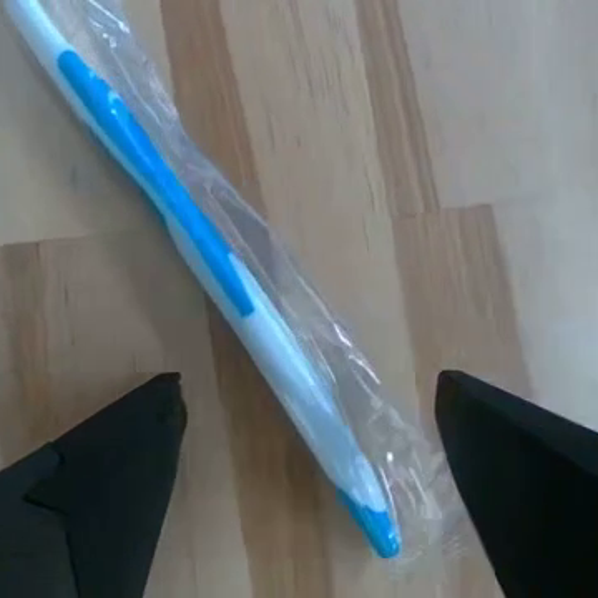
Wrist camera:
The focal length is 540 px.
**Is the toothbrush at (276,366) at a distance of less than 2 inches from the tips of the gripper fingers?
A. No
B. Yes**
B

